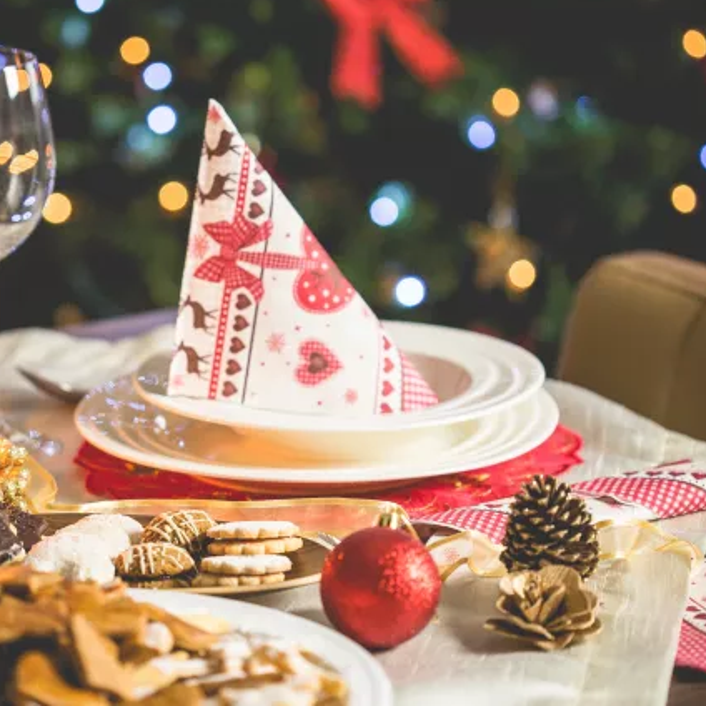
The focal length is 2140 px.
* **approx. length of the red placemat near (405, 497):** 1 foot.
* **approx. length of the white dinner plate near (295, 467):** 1 foot.
* **measured depth of the white dinner plate near (295, 467):** 4 feet.
* **farther item, the cookie platter vs the red placemat near (405, 497):** The red placemat.
* **the red and white patterned napkin near (275, 302) range from camera:** 4 feet.
